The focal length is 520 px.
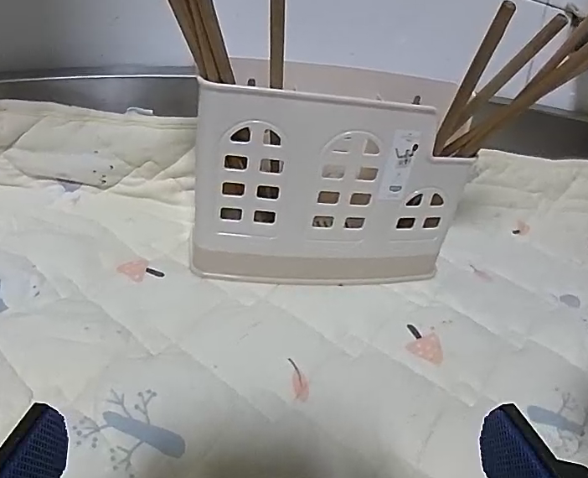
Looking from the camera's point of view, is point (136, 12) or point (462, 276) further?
point (462, 276)

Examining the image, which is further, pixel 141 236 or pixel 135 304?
pixel 141 236

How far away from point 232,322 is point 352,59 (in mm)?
254

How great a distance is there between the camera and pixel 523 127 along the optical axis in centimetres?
48.2

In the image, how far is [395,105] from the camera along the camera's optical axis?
0.300 meters

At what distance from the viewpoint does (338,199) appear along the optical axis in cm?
33.8

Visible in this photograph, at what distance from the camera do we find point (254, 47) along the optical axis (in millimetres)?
411

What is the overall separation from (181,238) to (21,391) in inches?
6.91

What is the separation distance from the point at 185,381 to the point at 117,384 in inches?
1.55

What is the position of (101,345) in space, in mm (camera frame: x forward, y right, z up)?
(293, -116, -64)

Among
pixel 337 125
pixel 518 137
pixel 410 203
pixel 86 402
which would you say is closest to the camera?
pixel 86 402

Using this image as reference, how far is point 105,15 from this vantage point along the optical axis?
367 millimetres

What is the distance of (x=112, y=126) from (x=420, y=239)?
24.6 cm

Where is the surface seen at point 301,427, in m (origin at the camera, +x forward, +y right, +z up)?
(0.269, 0.004, -0.102)

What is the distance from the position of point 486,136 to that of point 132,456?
0.293 meters

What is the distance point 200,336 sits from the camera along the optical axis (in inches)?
12.41

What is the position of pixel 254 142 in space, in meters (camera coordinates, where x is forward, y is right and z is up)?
(0.309, -0.024, 0.058)

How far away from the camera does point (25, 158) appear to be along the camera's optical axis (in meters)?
0.365

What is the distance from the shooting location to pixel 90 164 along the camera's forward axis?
0.380 metres

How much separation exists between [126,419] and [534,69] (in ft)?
1.600

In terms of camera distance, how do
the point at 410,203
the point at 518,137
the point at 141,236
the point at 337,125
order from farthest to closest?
the point at 518,137, the point at 141,236, the point at 410,203, the point at 337,125

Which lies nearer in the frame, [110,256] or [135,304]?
[135,304]

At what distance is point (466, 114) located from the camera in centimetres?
31.7
